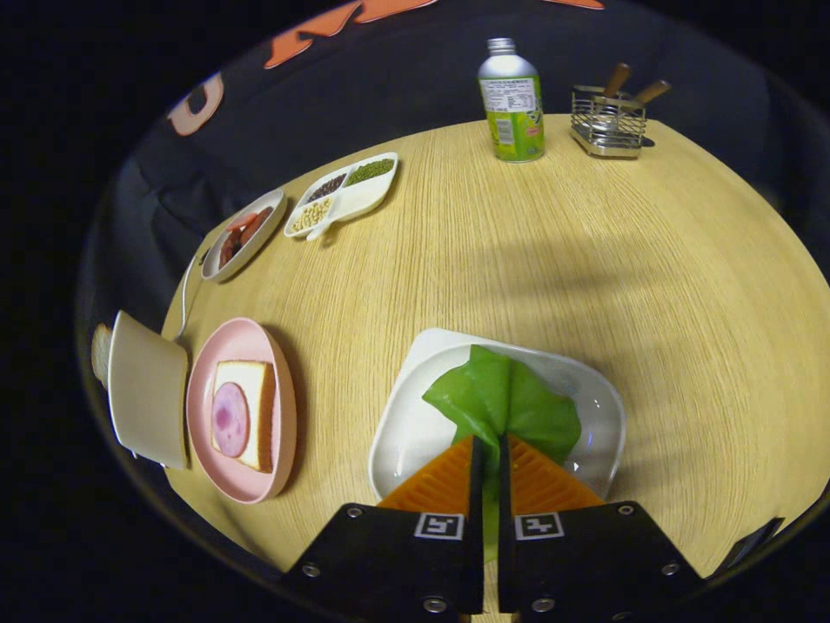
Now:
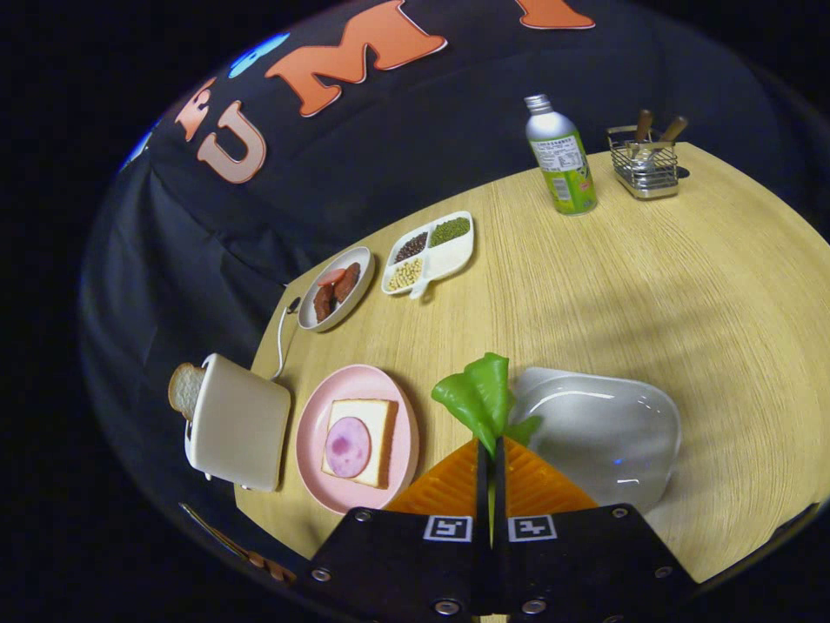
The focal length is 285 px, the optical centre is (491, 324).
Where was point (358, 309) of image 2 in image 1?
[259, 255]
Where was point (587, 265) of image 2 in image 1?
[520, 213]
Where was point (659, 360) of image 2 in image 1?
[598, 333]
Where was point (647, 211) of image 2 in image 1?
[601, 169]
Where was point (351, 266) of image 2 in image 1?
[263, 210]
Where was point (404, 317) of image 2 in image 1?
[300, 262]
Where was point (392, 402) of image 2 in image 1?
[269, 364]
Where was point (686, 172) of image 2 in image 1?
[652, 143]
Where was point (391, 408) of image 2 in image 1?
[268, 372]
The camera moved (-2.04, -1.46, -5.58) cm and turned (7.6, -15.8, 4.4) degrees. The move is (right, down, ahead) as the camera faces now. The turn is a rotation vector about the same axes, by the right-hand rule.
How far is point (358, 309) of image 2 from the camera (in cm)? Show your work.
Match in image 1: (259, 255)
Lens distortion: too large to triangulate
Depth by eye ≈ 44.5 cm
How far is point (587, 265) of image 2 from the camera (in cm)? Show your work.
Match in image 1: (520, 213)
Lens distortion: too large to triangulate
Depth by eye ≈ 30.1 cm
